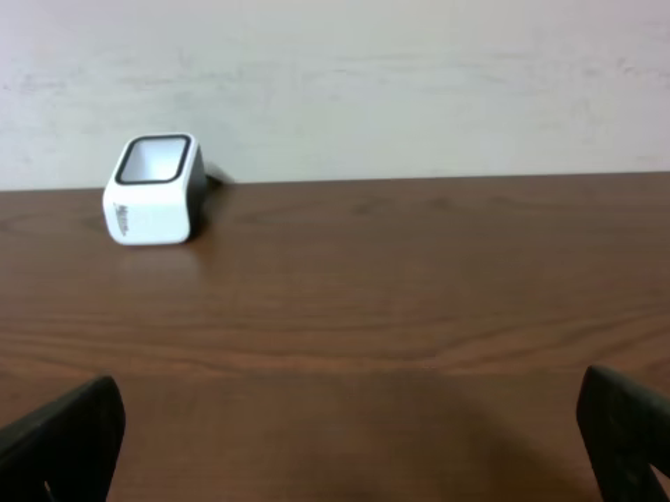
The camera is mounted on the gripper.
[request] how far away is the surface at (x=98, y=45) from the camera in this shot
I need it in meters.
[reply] 0.526
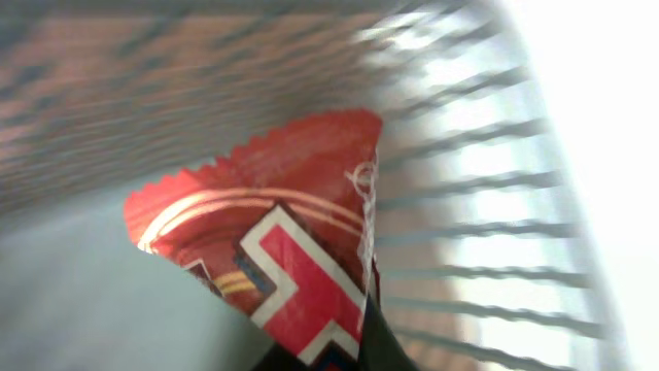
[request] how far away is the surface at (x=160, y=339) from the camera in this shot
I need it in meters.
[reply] 0.276
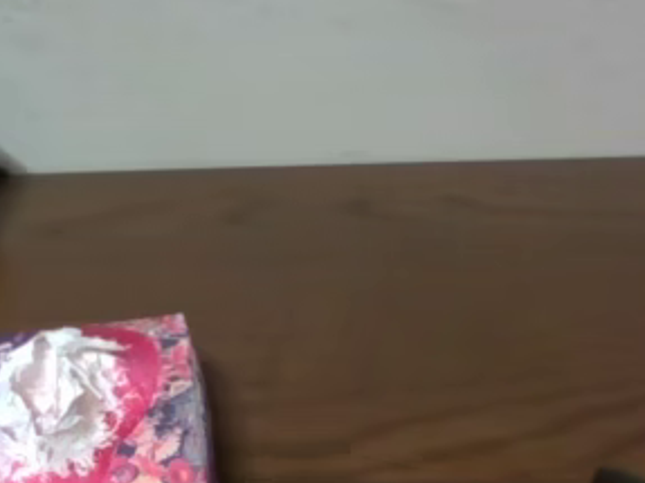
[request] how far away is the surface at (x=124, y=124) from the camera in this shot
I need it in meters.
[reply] 0.576
